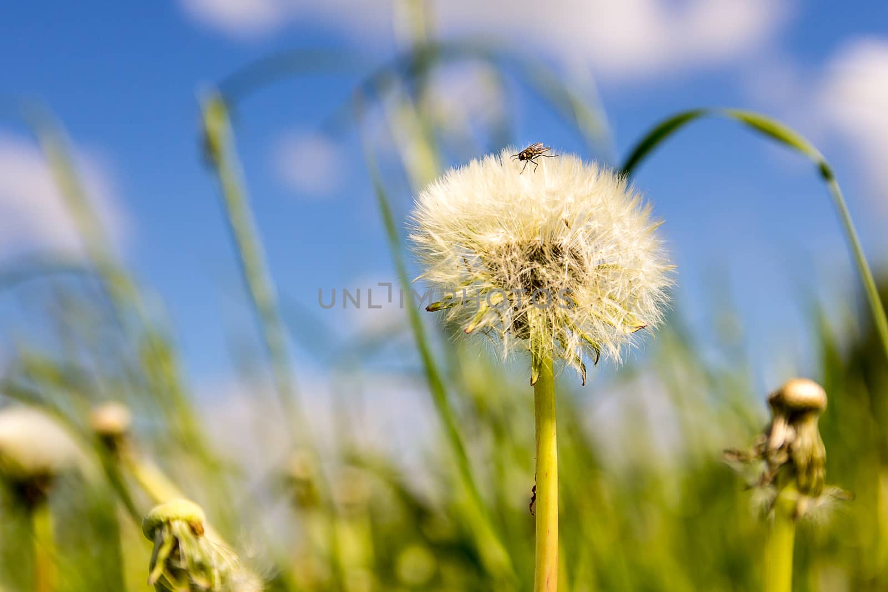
how far apart the white dandelion puff at (544, 256) and the surface at (590, 299)
Use centimetres. Answer in JSON.

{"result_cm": 1.0}

What depth does the camera see the green grass blade at (438, 388) at? Use centimetres. Answer in JSON.

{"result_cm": 19.1}

i need the depth for the white dandelion puff at (544, 256)
Use centimetres. Answer in JSON.

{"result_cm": 15.8}

Distance of the surface at (639, 271) from the lens? Use centimetres. Answer in JSON.

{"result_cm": 16.2}

